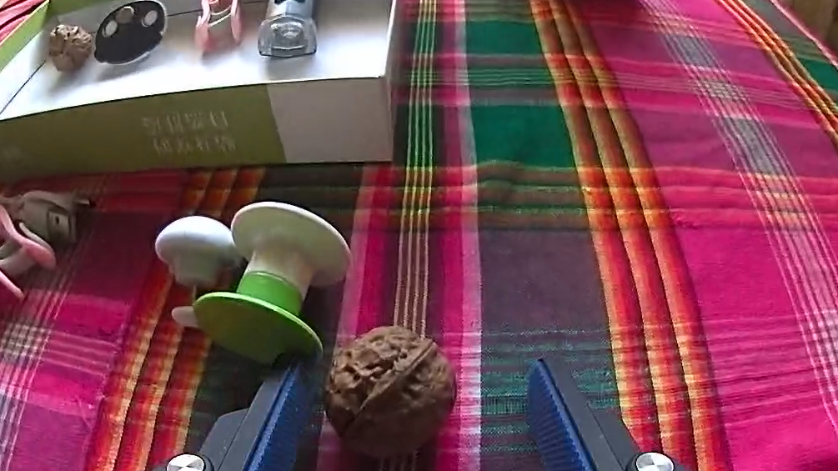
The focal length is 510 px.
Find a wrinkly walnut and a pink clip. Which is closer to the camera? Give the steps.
Wrinkly walnut: at (392, 383), depth ≈ 10.5 cm
Pink clip: at (220, 7), depth ≈ 24.7 cm
Compare the depths: 10.5 < 24.7
Answer: wrinkly walnut
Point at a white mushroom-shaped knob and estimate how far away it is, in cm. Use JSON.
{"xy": [198, 248], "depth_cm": 13.4}
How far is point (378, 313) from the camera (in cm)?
14.3
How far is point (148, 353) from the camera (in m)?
0.14
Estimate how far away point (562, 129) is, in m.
0.19
